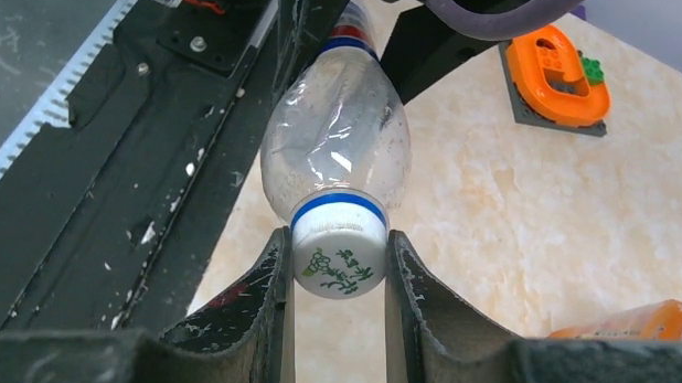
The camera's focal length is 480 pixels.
- breadth of the bottle at column 337, row 136 (centimeters): 6
- camera-to-bottle at column 337, row 136 distance (centimeters): 16
- true width of the cap at column 340, row 222 (centimeters): 3
